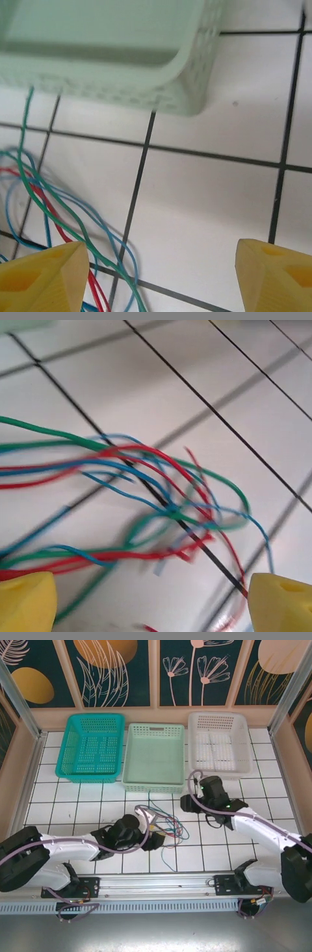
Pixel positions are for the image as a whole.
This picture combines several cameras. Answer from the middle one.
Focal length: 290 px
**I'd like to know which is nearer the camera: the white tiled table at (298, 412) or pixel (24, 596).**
Pixel (24, 596) is in front.

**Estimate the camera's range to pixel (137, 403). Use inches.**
About 8.7 inches.

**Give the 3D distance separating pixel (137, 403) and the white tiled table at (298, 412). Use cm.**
Roughly 17.4 centimeters.

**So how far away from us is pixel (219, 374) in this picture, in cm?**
27.6 centimeters.

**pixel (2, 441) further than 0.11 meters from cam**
Yes

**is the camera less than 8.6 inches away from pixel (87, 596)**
Yes

